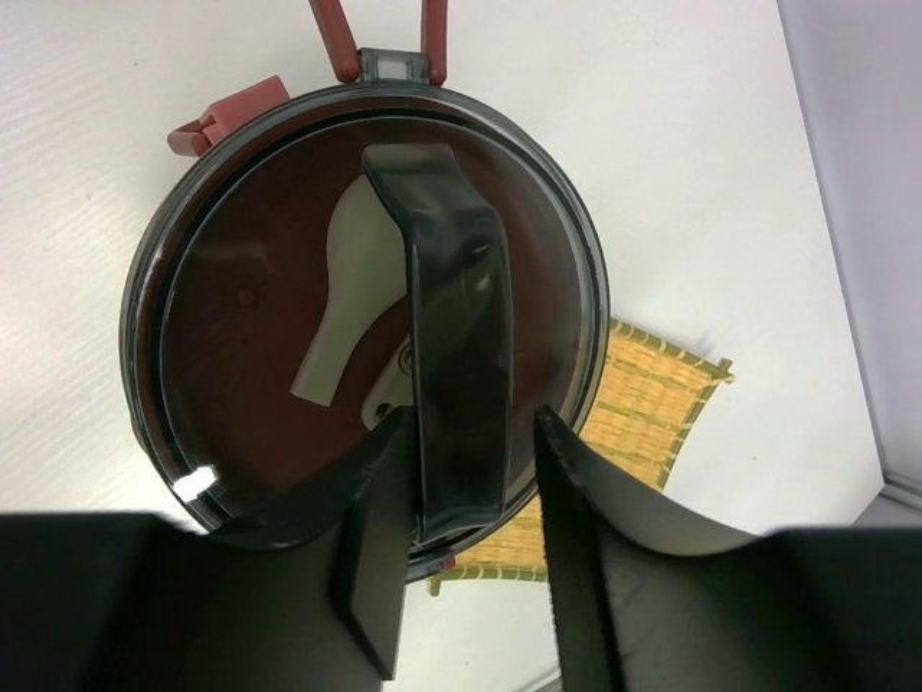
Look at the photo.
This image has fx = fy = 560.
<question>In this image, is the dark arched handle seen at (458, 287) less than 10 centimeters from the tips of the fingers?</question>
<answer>Yep.</answer>
